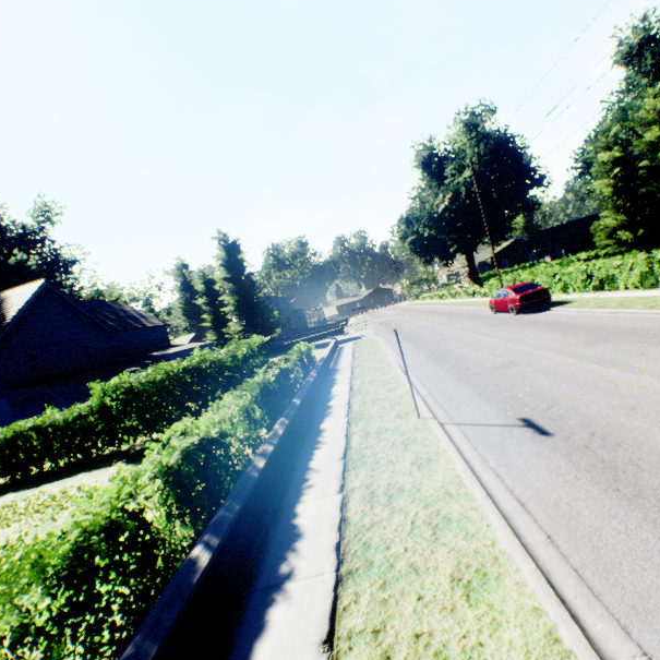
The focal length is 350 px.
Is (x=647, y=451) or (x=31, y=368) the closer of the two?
(x=647, y=451)

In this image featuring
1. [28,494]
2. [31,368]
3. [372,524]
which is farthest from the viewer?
[31,368]

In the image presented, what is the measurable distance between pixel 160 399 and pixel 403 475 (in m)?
10.9

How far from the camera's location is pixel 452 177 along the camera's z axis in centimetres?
4808

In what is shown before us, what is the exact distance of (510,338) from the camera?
14.5m

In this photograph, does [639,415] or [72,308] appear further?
[72,308]

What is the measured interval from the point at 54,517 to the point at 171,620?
26.4 ft

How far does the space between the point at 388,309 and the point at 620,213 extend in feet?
165

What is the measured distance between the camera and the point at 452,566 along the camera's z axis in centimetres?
376

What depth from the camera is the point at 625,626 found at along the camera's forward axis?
2823mm

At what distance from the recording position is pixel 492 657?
2775mm

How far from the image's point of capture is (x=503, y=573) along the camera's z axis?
11.5ft

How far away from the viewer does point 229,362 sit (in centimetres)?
1343

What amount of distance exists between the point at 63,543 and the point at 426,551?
3754 millimetres

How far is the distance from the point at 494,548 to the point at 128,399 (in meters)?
13.5

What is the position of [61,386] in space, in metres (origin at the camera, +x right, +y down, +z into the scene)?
(-16.45, 3.50, 21.57)

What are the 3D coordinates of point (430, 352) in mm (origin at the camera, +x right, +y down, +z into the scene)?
(4710, 1079, 16265)

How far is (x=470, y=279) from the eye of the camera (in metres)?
54.5

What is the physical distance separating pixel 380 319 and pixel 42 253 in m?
44.1

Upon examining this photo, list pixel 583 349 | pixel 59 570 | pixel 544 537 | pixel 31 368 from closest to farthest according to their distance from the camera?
pixel 59 570 → pixel 544 537 → pixel 583 349 → pixel 31 368

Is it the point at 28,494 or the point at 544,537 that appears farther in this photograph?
the point at 28,494

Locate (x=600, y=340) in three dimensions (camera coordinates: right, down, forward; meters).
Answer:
(8.31, 0.34, 10.63)

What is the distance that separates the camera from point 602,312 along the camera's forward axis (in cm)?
1450
